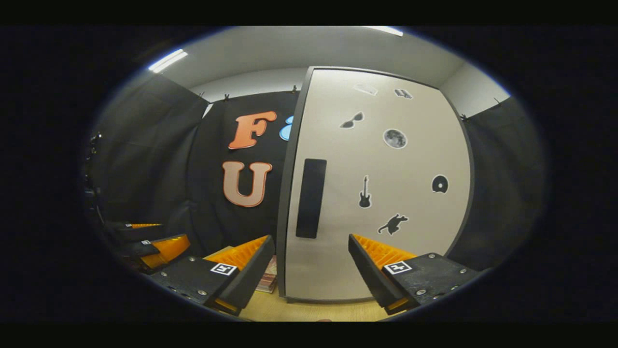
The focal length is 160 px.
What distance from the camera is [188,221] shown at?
0.694 m

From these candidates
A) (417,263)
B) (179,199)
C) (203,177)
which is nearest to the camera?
(417,263)

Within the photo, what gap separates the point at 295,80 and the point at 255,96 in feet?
2.053

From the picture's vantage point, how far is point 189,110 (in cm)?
75.0

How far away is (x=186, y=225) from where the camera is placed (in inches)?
26.98

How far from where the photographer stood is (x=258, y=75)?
4.413 ft

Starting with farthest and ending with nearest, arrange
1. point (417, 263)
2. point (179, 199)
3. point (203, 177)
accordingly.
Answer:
point (203, 177)
point (179, 199)
point (417, 263)

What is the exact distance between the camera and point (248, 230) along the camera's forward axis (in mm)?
863

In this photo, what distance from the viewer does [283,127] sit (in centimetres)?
94.3

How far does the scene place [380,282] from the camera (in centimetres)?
6.3

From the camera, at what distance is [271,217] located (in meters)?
0.871

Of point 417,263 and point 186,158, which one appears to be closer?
point 417,263

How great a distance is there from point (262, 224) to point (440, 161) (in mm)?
919

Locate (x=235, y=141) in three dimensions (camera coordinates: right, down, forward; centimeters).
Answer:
(-49.7, -27.7, 91.4)

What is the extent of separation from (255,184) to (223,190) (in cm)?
23.6

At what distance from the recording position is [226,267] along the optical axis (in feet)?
0.229

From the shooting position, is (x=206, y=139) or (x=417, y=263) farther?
(x=206, y=139)

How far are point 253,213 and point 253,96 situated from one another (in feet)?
3.321

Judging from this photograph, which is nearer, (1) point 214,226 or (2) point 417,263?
(2) point 417,263

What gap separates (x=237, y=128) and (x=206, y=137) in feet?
0.782

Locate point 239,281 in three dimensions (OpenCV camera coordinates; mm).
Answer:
(-41, 68, 62)

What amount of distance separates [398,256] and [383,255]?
0.012 m

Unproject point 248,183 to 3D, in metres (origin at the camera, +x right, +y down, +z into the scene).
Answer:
(-0.372, 0.041, 0.878)
